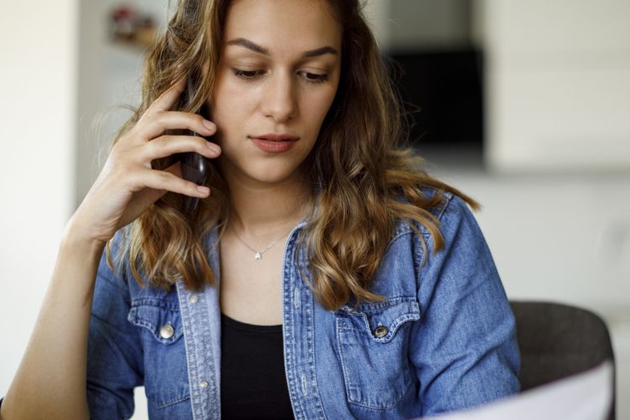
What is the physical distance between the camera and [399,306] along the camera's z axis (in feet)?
4.30

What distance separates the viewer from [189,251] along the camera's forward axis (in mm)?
1403

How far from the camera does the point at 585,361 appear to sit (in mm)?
1425

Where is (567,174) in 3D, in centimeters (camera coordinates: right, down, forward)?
(107, -15, 398)

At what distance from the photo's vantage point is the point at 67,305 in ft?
3.97

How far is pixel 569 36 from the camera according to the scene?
3724 millimetres

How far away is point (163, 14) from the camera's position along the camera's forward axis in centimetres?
438

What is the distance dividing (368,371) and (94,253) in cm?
40

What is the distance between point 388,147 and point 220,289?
35 cm

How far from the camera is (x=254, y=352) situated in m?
1.35

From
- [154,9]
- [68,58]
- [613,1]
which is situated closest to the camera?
[68,58]

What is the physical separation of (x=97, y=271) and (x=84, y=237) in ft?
0.21

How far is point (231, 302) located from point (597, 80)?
265 cm

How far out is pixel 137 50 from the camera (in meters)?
3.33

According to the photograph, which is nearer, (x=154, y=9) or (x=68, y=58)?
(x=68, y=58)

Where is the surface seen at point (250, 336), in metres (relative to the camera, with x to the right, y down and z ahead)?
(-0.09, 0.18, 1.36)

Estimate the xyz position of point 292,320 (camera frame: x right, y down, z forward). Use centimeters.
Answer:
(-3, 16, 134)

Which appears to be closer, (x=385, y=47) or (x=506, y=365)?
(x=506, y=365)

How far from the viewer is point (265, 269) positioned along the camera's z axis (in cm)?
144

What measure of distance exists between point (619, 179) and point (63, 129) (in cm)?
232

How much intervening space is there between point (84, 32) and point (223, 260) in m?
1.71

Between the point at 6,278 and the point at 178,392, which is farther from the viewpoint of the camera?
the point at 6,278

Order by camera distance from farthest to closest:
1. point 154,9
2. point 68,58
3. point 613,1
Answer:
point 154,9 → point 613,1 → point 68,58
